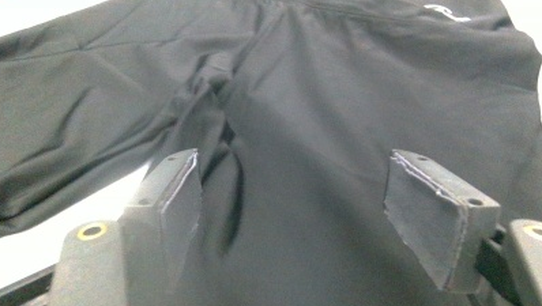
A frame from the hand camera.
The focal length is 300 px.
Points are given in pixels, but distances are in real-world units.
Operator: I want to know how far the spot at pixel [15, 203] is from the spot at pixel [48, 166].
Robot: The distance from the spot at pixel [15, 203] to the spot at pixel [48, 166] is 1.0in.
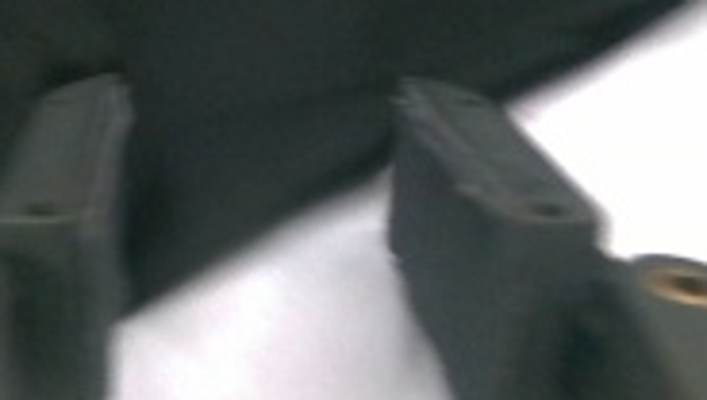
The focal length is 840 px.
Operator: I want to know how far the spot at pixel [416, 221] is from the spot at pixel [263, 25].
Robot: The distance from the spot at pixel [416, 221] to the spot at pixel [263, 25] is 1.6in.
